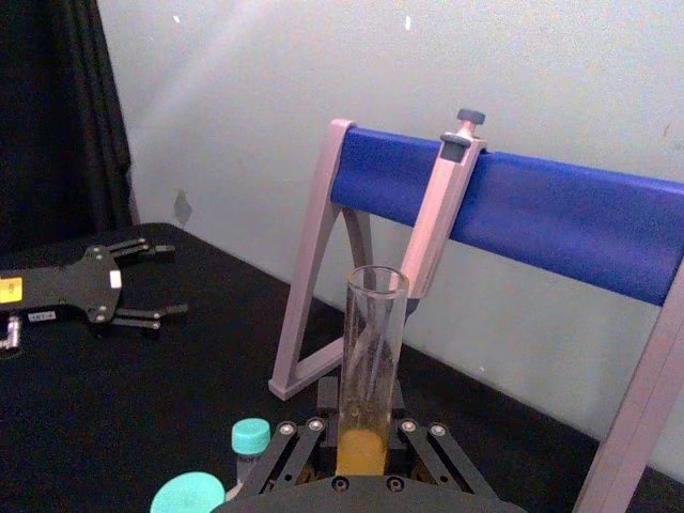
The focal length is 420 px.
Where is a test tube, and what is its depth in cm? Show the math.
Pixel: (376, 278)
Opposite edges: (342, 369), (396, 372)
Size in the image = √((396 − 342)² + (372 − 369)²) = 54 px
Actual size ≈ 1.6 cm
Depth = focal length × actual size / size in the image = 420 × 1.6 / 54 = 12.4 cm
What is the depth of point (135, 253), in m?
0.403
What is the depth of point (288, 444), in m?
0.129
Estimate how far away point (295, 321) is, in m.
0.415
